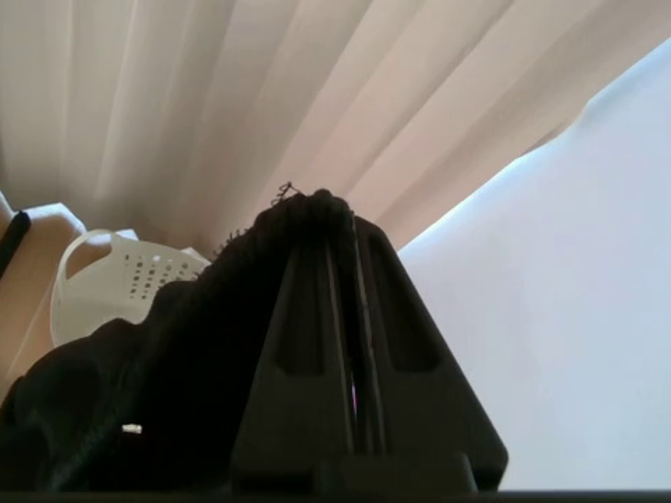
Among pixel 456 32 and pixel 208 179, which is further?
pixel 208 179

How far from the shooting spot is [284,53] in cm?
84.7

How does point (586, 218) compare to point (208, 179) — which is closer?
point (586, 218)

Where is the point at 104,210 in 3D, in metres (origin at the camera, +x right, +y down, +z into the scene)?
(-0.686, -0.123, 1.300)

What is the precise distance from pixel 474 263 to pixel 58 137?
3.411 feet

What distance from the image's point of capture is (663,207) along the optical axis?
71.1cm

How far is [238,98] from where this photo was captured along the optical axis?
940 millimetres

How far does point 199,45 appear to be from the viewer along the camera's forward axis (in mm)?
844

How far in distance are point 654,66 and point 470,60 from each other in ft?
0.986

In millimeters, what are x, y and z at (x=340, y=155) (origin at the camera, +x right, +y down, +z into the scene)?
(9, -222, 1057)

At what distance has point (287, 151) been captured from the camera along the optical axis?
41.77 inches

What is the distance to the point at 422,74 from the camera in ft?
2.846

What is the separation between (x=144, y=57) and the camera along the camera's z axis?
87.0 cm

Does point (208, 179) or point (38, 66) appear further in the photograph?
point (208, 179)

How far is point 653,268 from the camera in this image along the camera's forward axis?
0.696m

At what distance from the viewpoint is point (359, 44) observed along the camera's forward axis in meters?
0.822

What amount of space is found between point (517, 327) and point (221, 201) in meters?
0.796

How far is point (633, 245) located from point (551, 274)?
0.149m

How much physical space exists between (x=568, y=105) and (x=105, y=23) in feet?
2.906

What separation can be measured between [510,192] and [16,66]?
1085 millimetres

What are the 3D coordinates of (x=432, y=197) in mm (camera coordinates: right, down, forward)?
(239, -135, 1155)
